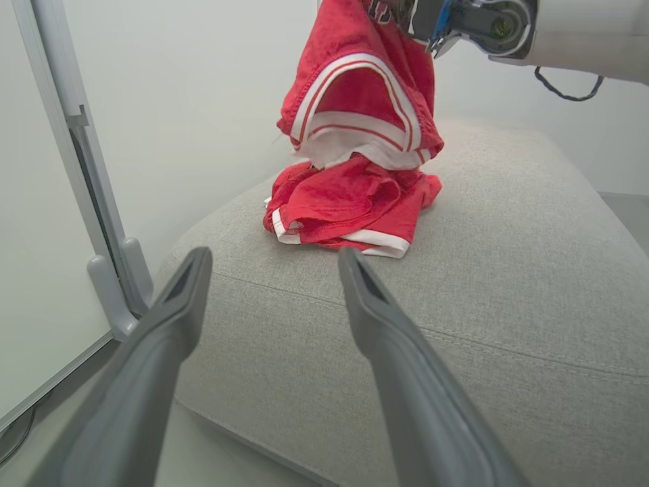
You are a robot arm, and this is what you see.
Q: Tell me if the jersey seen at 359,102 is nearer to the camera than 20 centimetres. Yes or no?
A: No
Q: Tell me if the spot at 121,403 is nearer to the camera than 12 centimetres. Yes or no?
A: Yes
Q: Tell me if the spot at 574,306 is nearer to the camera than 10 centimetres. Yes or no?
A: No
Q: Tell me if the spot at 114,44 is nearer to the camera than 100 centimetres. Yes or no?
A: Yes
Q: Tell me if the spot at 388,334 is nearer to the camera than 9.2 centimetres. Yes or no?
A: Yes
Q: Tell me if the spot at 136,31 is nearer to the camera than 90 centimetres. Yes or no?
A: Yes
